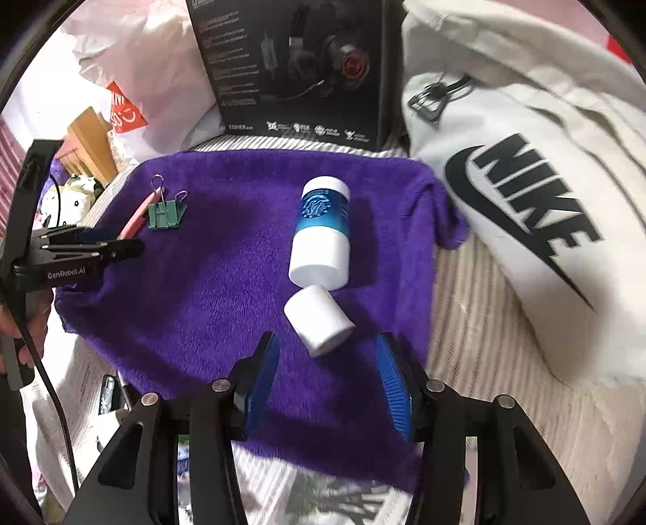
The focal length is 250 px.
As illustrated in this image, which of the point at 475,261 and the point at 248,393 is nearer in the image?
the point at 248,393

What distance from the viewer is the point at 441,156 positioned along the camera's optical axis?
16.4cm

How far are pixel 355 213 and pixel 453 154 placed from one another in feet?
0.30

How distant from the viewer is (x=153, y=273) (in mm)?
181

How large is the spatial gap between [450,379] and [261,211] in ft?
0.63

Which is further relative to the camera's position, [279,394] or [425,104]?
[425,104]

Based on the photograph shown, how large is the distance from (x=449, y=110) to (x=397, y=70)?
0.07 meters

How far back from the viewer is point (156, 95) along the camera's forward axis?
0.18 meters

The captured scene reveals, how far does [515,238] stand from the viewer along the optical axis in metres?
0.12

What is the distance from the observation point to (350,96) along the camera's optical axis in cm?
19.1

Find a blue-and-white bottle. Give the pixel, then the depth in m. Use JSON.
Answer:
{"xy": [321, 234], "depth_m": 0.142}

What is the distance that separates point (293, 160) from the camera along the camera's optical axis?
0.630 feet

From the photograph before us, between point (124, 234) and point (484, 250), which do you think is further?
point (124, 234)

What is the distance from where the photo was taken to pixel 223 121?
0.870ft

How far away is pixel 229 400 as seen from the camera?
70mm

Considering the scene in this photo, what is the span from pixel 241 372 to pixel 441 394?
71mm

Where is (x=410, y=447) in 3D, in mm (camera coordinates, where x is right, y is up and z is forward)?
(46, -97, 110)

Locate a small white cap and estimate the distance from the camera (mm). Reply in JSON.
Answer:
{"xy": [319, 321], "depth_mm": 126}

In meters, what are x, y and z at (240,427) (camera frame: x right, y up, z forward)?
(-0.026, -0.046, 0.061)
